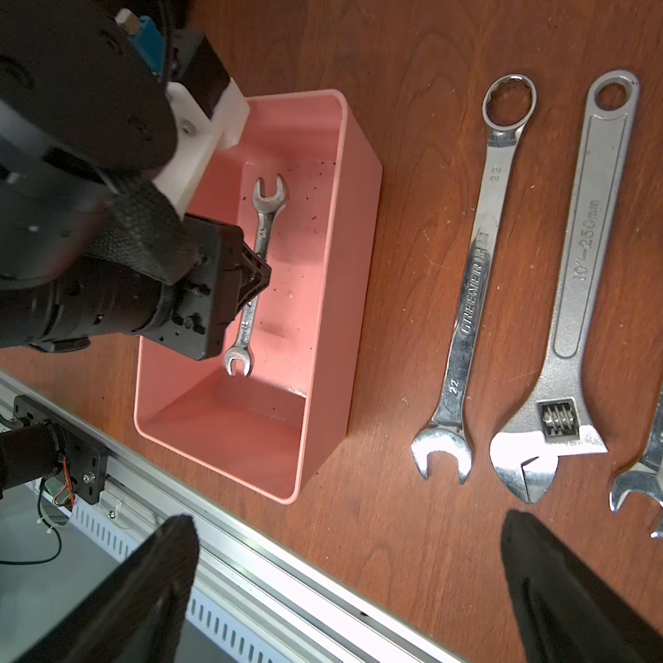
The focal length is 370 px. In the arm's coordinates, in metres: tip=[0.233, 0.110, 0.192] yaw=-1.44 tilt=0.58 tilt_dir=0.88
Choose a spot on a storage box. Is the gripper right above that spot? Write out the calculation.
Storage box: at (261, 426)
Going straight down, the gripper lands at: (467, 395)
Error right in the image ≈ -0.172 m
Error up in the image ≈ -0.040 m
Image right, in the arm's axes = (cos(yaw), sin(yaw)) = (cos(-1.44), sin(-1.44)) = (0.130, -0.991)
Image up, in the arm's axes = (-sin(yaw), cos(yaw)) = (0.991, 0.130)
Move = error right · image right + error up · image up = -0.172 · (0.130, -0.991) + (-0.040) · (0.991, 0.130) = (-0.062, 0.165) m
Goal = tip + move = (0.233, 0.110) + (-0.062, 0.165) = (0.171, 0.275) m
Length of the move = √((-0.062)² + 0.165²) = 0.176 m
Lined up (within 0.02 m)? 0.176 ≥ 0.02, so no
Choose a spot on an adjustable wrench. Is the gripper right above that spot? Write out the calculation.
Adjustable wrench: at (548, 431)
Going straight down, the gripper lands at: (467, 395)
Error right in the image ≈ 0.051 m
Error up in the image ≈ -0.016 m
Image right, in the arm's axes = (cos(yaw), sin(yaw)) = (cos(-1.44), sin(-1.44)) = (0.130, -0.991)
Image up, in the arm's axes = (-sin(yaw), cos(yaw)) = (0.991, 0.130)
Move = error right · image right + error up · image up = 0.051 · (0.130, -0.991) + (-0.016) · (0.991, 0.130) = (-0.009, -0.053) m
Goal = tip + move = (0.233, 0.110) + (-0.009, -0.053) = (0.224, 0.057) m
Length of the move = √((-0.009)² + (-0.053)²) = 0.054 m
Lined up (within 0.02 m)? 0.054 ≥ 0.02, so no
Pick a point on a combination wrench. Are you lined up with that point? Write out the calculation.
Combination wrench: at (268, 205)
Going straight down, the gripper lands at: (467, 395)
Error right in the image ≈ -0.164 m
Error up in the image ≈ 0.137 m
Image right, in the arm's axes = (cos(yaw), sin(yaw)) = (cos(-1.44), sin(-1.44)) = (0.130, -0.991)
Image up, in the arm's axes = (-sin(yaw), cos(yaw)) = (0.991, 0.130)
Move = error right · image right + error up · image up = -0.164 · (0.130, -0.991) + 0.137 · (0.991, 0.130) = (0.114, 0.180) m
Goal = tip + move = (0.233, 0.110) + (0.114, 0.180) = (0.347, 0.290) m
Length of the move = √(0.114² + 0.180²) = 0.213 m
Lined up (within 0.02 m)? 0.213 ≥ 0.02, so no
